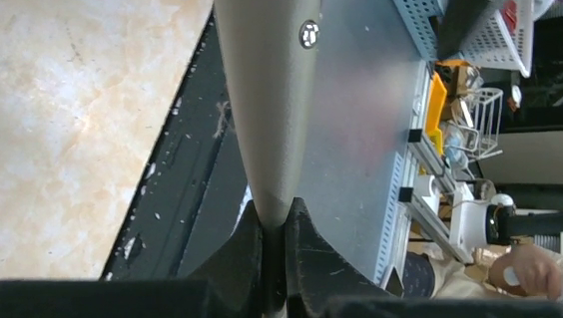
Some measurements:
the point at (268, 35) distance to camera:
10 centimeters
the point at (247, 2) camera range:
10 centimeters
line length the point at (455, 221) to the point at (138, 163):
82 centimeters
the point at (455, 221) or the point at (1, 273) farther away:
The point at (455, 221)
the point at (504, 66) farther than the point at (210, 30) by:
39 centimeters
